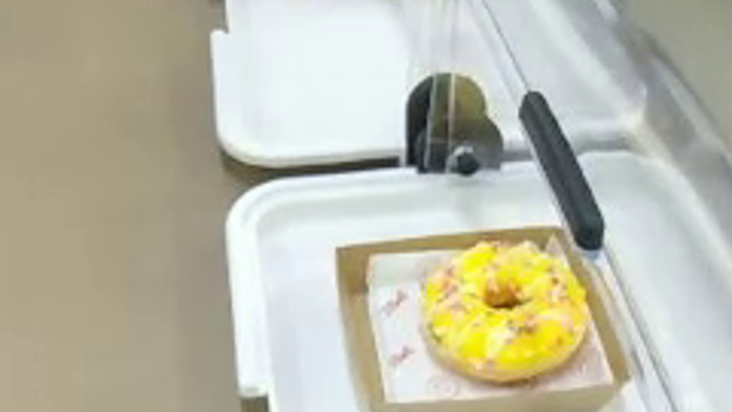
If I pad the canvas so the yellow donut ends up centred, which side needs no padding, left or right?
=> left
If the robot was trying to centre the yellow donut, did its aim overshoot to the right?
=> no
